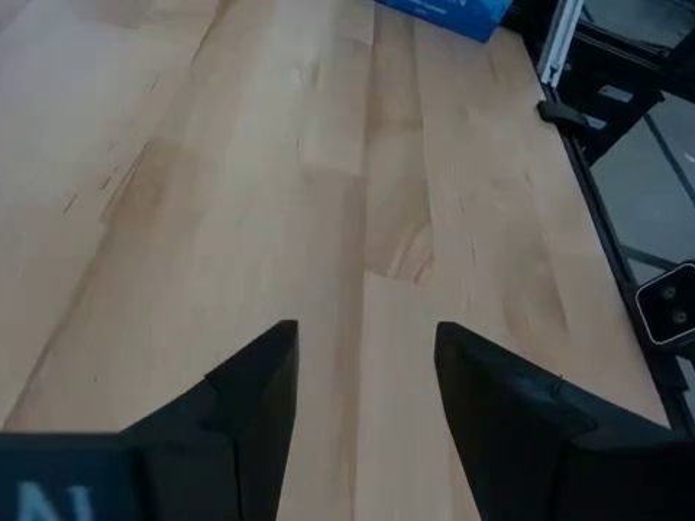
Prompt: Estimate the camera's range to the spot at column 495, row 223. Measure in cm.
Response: 34.9

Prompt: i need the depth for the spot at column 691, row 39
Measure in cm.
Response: 62.7

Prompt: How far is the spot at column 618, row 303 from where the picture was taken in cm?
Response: 34.4

